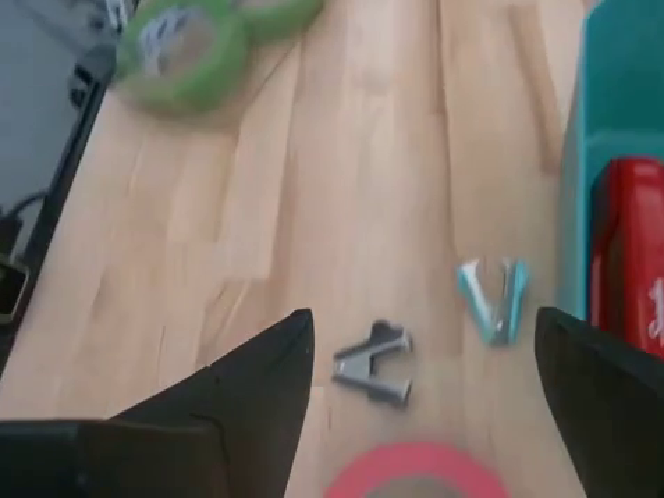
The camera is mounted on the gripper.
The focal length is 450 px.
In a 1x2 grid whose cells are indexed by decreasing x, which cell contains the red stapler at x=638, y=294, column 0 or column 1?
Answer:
Column 0
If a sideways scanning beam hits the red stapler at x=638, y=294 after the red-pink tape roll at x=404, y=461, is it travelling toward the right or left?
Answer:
Right
